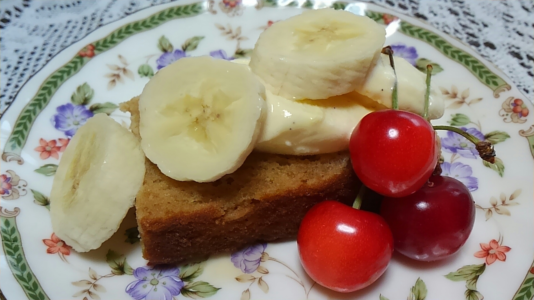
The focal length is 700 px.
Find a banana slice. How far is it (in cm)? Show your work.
Position in the image: (96, 182)
Edge pixels: (73, 247), (116, 122)
Size in pixels = sqrt((116 - 73)^2 + (247 - 122)^2) = 132 px
Physical size ≈ 3.4 cm
Distance from the camera = focal length * physical size / size in pixels = 700 * 3.4 / 132 = 18.0 cm
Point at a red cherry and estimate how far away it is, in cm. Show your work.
Position in the image: (344, 246)
Edge pixels: (299, 228), (387, 264)
Size in pixels = sqrt((387 - 299)^2 + (264 - 228)^2) = 95 px
Physical size ≈ 2.4 cm
Distance from the camera = focal length * physical size / size in pixels = 700 * 2.4 / 95 = 17.7 cm
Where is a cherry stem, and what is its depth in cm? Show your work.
Position in the image: (392, 63)
Edge pixels: (388, 46), (396, 110)
Size in pixels = sqrt((396 - 388)^2 + (110 - 46)^2) = 64 px
Physical size ≈ 1.7 cm
Distance from the camera = focal length * physical size / size in pixels = 700 * 1.7 / 64 = 18.6 cm
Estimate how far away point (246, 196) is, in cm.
18.1
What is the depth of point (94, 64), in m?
0.228
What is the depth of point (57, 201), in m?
0.183
